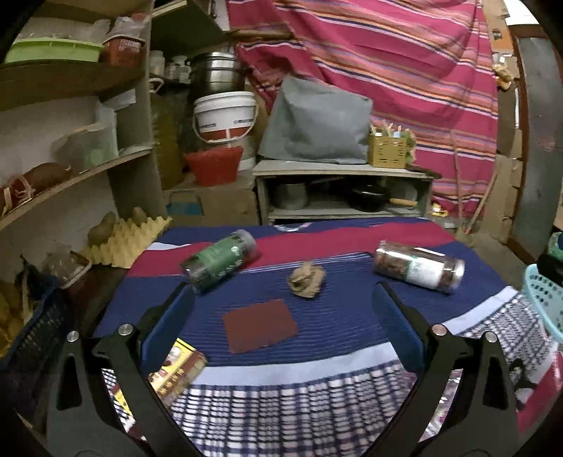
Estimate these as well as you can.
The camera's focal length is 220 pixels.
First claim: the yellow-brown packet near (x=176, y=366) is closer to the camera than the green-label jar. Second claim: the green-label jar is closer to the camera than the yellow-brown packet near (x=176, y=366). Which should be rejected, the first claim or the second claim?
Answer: the second claim
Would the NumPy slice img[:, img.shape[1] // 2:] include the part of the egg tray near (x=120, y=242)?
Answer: no
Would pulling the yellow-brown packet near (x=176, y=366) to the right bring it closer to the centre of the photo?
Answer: yes
